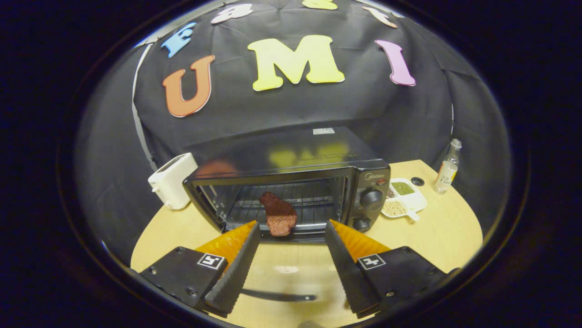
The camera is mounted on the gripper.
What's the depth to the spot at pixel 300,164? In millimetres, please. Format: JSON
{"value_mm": 201}

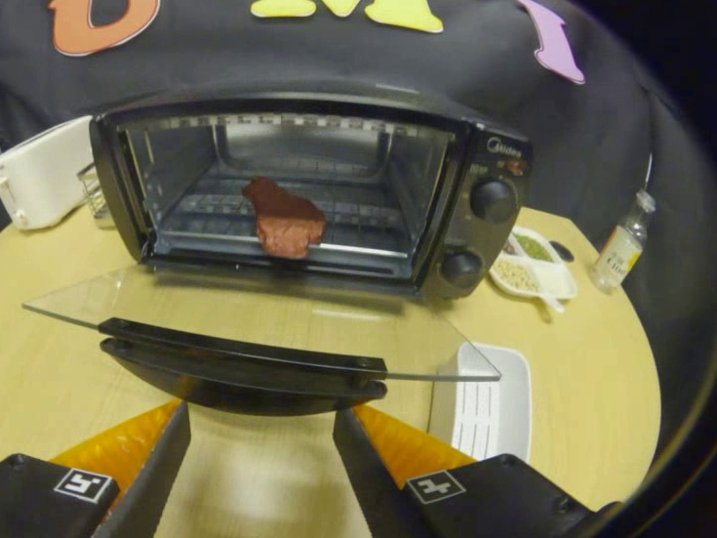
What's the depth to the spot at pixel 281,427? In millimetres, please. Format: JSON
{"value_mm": 194}

